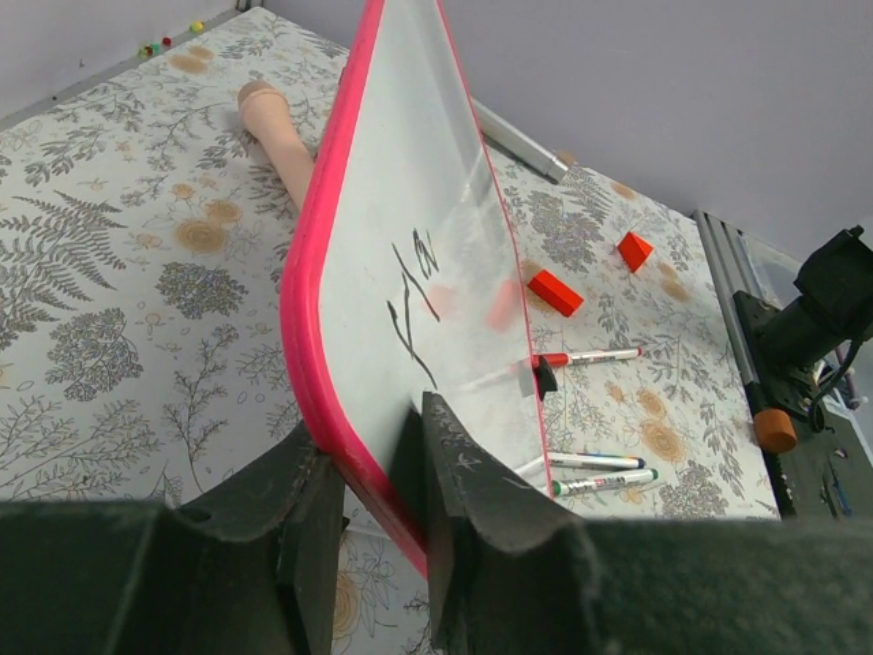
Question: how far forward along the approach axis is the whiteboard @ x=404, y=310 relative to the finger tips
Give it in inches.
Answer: about 1.0in

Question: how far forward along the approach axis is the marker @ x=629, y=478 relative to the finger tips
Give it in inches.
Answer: about 4.6in

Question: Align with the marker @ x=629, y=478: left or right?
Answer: right

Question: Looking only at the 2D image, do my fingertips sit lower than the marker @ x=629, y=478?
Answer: no

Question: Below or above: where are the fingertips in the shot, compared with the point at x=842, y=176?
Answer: below

